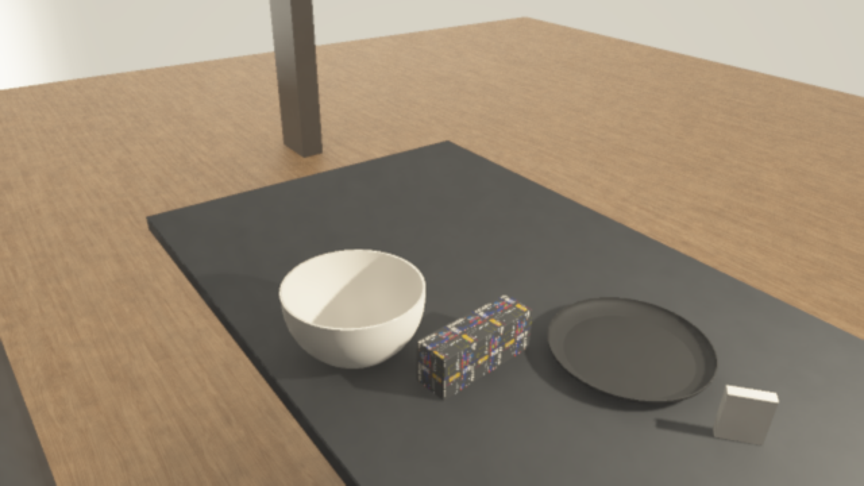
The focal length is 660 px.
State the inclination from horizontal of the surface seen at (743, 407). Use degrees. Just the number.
90
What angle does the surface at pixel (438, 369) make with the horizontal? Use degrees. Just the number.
90
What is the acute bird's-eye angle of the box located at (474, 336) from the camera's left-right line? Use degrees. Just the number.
42
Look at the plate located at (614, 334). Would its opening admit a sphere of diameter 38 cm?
no
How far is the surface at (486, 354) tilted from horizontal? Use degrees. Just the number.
90
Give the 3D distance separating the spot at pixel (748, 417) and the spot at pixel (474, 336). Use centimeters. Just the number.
33
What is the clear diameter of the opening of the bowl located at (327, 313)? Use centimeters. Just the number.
18
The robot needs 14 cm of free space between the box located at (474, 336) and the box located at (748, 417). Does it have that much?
yes
